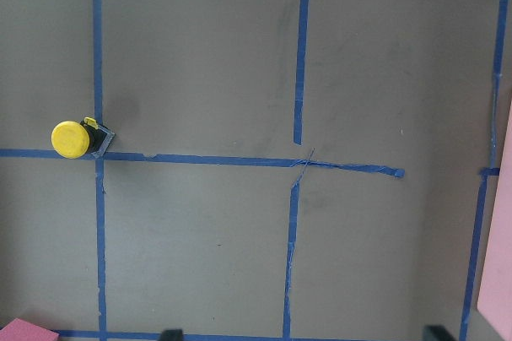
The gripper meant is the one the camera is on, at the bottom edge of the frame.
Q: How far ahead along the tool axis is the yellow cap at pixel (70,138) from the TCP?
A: 0.248 metres
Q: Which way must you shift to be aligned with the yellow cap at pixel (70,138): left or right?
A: Left
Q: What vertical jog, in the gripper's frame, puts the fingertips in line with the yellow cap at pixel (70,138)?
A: 0.090 metres up
